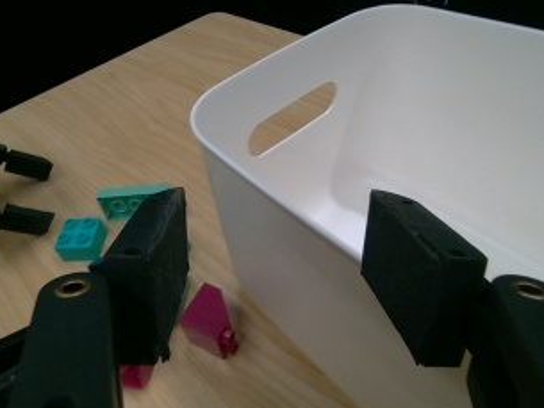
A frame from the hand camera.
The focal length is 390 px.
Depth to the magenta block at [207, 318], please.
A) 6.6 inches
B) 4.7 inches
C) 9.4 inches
C) 9.4 inches
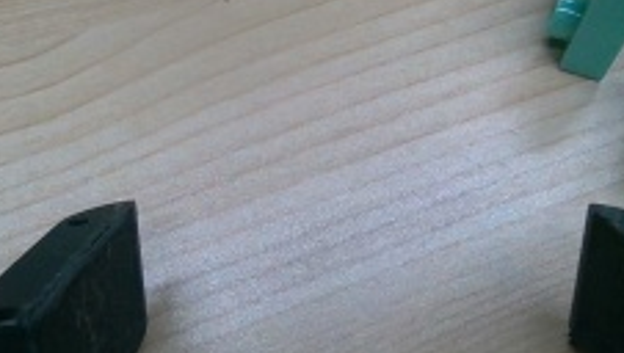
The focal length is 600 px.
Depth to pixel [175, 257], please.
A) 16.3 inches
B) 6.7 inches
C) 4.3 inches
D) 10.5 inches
C) 4.3 inches
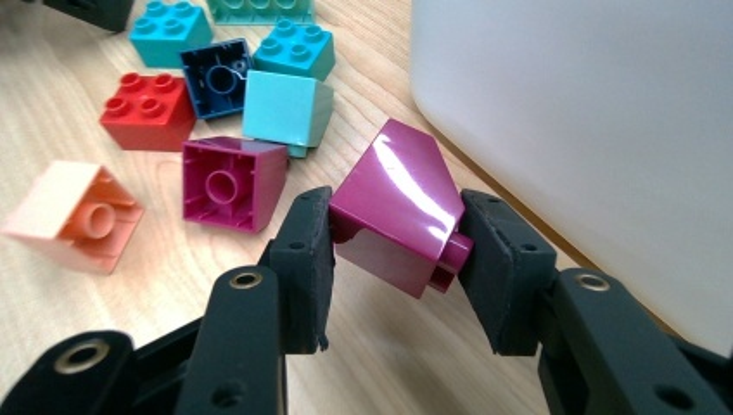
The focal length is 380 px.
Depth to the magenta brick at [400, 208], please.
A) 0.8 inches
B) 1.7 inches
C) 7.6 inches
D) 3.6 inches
D) 3.6 inches
